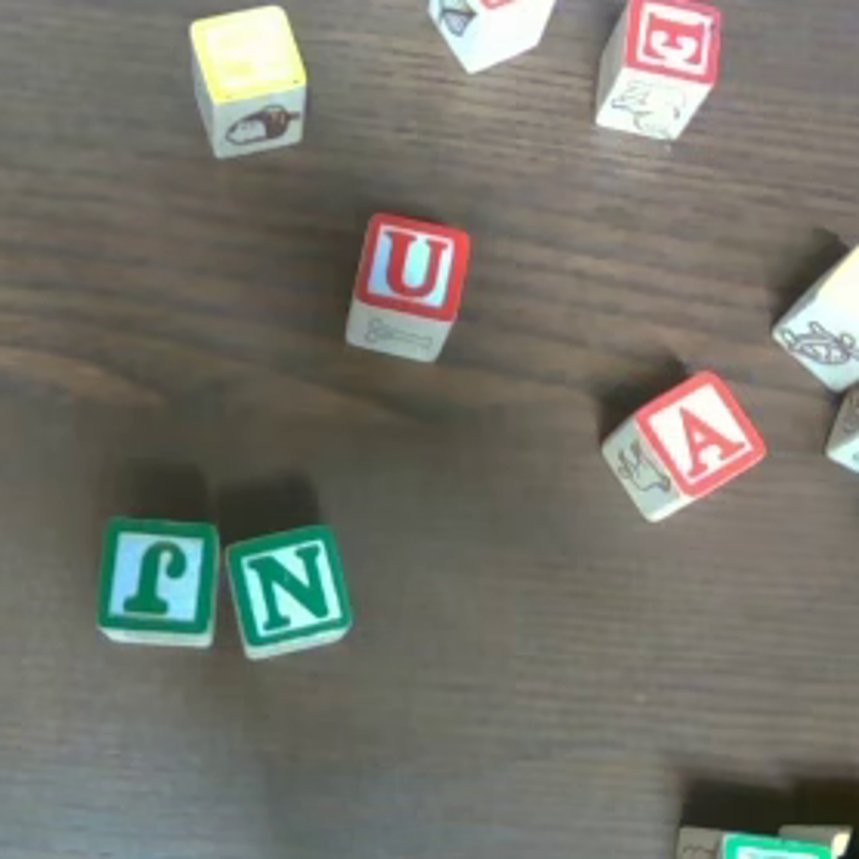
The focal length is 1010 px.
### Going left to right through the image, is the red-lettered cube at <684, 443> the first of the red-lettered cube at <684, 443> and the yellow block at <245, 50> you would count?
No

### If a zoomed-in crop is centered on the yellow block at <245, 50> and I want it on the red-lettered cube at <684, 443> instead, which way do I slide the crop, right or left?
Right

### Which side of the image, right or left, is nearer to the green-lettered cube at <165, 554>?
Left

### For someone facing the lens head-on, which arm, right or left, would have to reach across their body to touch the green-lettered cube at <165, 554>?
Left

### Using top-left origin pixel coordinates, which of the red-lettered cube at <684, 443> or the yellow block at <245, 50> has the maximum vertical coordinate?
The red-lettered cube

